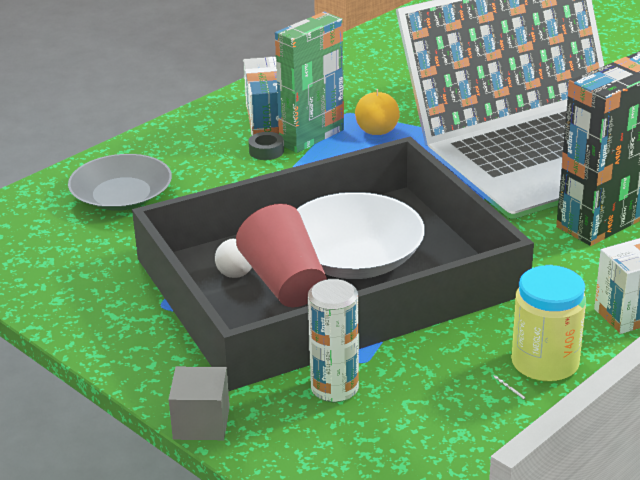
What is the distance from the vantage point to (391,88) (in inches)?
83.70

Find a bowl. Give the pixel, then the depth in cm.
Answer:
(361, 233), 175.7 cm

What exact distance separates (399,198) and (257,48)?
202.0 cm

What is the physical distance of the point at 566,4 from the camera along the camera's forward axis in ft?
6.650

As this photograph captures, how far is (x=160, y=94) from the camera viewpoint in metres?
3.558

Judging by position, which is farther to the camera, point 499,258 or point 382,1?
point 382,1

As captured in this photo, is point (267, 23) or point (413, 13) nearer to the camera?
point (413, 13)

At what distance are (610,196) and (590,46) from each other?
16.12 inches

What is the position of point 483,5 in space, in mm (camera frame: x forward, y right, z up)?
(1971, 238, 342)

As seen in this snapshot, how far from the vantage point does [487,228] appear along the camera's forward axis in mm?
1684

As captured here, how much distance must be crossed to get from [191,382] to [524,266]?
44.2 centimetres

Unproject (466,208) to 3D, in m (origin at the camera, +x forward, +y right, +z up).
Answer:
(1.721, 0.187, 0.040)

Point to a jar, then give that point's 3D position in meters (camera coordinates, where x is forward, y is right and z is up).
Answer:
(548, 323), at (1.461, 0.247, -0.090)

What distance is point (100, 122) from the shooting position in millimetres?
3434

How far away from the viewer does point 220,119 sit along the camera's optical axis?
2052mm

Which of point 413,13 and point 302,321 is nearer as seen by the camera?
point 302,321

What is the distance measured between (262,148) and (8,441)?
2.758 ft

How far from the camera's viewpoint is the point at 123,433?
243.4cm

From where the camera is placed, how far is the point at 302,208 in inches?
68.52
